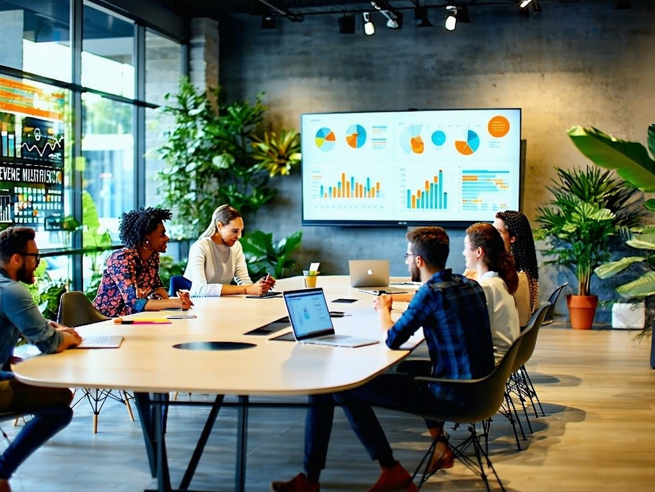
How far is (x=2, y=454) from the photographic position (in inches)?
149

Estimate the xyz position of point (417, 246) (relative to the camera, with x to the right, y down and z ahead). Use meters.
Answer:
(0.39, 0.00, 3.98)

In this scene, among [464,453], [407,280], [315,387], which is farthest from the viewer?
[407,280]

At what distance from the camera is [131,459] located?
4.65m

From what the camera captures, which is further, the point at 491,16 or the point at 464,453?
the point at 491,16

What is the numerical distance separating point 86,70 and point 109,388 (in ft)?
20.7

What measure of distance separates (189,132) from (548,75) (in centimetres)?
407

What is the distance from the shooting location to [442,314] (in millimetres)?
3766

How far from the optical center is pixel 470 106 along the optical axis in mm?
10352

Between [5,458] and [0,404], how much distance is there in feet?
0.75

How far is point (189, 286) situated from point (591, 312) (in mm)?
5267

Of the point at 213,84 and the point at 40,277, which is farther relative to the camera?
the point at 213,84

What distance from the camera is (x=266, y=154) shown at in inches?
417

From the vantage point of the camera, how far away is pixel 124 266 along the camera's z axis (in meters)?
5.47

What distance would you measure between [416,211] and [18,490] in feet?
22.4

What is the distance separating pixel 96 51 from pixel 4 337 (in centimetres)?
579

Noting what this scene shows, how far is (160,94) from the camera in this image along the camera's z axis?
10296 mm

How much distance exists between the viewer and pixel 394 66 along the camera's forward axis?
34.7ft

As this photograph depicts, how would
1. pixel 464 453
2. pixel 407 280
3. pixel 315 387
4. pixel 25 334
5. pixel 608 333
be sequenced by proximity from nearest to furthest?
pixel 315 387 < pixel 25 334 < pixel 464 453 < pixel 407 280 < pixel 608 333

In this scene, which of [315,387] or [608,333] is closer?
[315,387]

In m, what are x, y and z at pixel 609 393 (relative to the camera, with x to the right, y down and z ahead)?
(1.98, 1.03, 6.43)

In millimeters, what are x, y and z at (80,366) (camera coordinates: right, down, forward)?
(-929, 451, 3390)

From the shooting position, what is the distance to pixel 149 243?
565 cm
